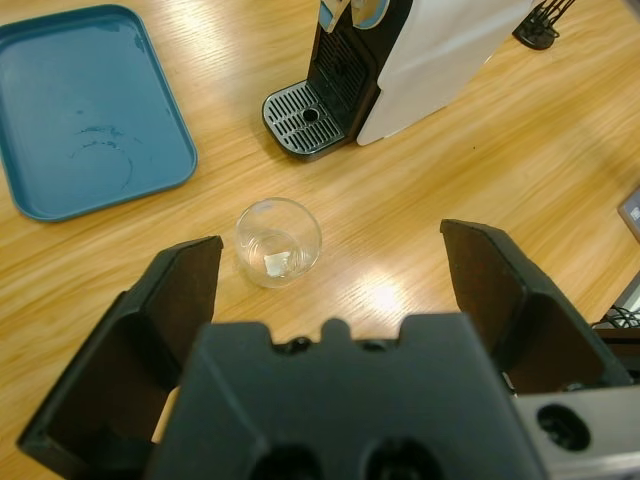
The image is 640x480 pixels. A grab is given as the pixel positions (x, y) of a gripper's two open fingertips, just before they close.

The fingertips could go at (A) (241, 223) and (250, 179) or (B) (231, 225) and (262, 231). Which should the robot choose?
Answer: B

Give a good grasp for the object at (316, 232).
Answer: [[229, 223], [263, 235]]

